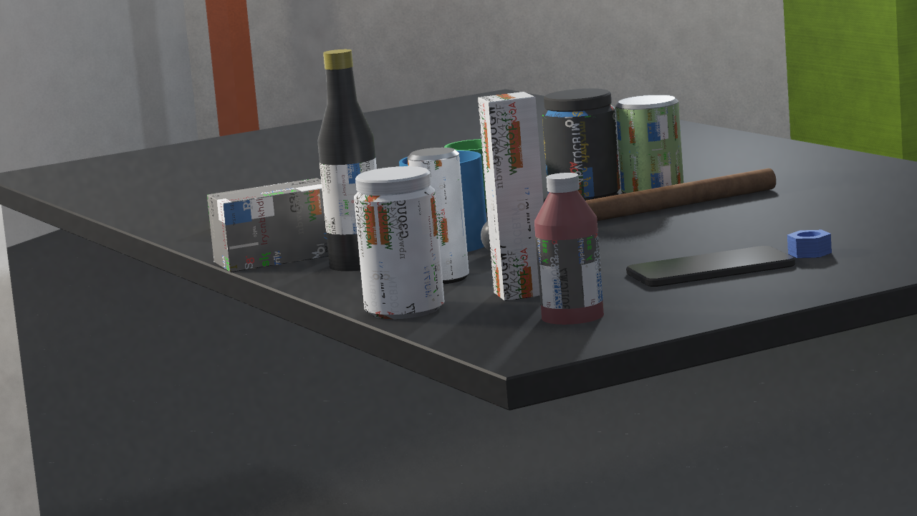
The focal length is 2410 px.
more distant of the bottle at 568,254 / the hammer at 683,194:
hammer
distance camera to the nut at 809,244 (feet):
8.0
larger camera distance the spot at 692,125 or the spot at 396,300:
spot at 692,125
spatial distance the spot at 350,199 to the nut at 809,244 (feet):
1.6
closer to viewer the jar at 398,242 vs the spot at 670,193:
jar at 398,242
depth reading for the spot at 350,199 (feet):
8.3
